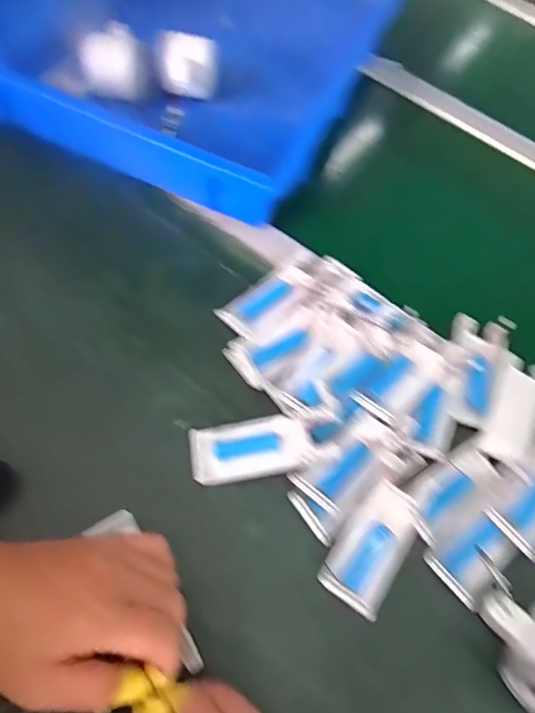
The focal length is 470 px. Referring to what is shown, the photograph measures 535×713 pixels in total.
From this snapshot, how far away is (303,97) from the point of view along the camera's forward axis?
64.5 centimetres

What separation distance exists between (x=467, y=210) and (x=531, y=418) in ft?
1.43

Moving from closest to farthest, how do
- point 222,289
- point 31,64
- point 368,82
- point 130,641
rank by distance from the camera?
1. point 130,641
2. point 222,289
3. point 368,82
4. point 31,64

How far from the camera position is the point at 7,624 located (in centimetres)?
24.3

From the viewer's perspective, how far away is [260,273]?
0.44m

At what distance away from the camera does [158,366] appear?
15.36 inches

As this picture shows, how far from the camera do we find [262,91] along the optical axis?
0.59 meters

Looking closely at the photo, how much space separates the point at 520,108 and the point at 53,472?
3.959 feet

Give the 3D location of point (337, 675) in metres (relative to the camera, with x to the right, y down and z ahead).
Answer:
(0.052, 0.234, 0.349)

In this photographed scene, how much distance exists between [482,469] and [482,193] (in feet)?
1.60

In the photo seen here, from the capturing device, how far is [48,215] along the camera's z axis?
1.456 feet

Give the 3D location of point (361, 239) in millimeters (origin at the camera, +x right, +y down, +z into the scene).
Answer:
(148, -183, 732)

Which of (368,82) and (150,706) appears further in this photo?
(368,82)

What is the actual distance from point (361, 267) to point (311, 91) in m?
0.27

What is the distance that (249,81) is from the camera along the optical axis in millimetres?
575

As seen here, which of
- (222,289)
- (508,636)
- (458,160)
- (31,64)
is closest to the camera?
(508,636)

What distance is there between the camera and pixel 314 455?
0.35 metres

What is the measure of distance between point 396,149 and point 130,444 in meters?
0.51

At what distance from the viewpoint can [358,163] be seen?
24.79 inches

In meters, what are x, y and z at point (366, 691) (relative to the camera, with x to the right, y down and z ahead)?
(0.071, 0.240, 0.340)

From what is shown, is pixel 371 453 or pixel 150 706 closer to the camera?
pixel 150 706

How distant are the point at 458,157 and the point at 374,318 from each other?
1.344 ft
